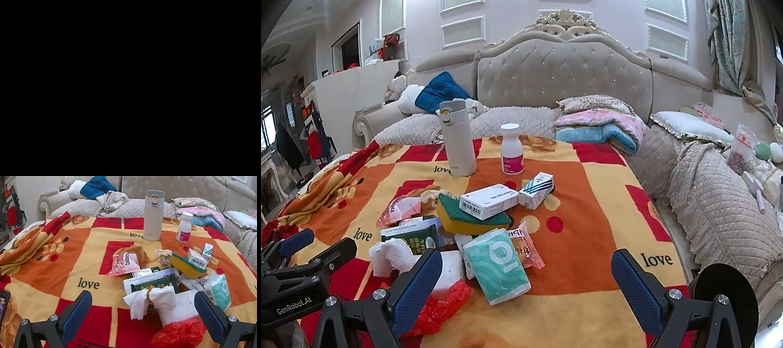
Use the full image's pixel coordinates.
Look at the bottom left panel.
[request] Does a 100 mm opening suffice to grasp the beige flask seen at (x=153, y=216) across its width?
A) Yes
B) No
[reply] A) Yes
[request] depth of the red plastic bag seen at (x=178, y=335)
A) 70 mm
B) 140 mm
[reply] B) 140 mm
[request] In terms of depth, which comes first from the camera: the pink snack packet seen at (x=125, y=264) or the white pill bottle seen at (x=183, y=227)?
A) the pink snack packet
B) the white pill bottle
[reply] A) the pink snack packet
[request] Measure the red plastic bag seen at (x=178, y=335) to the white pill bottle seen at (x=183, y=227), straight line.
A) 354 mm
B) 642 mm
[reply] A) 354 mm
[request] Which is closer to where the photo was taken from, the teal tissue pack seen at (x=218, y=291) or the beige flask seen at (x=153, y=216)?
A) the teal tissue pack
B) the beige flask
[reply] A) the teal tissue pack
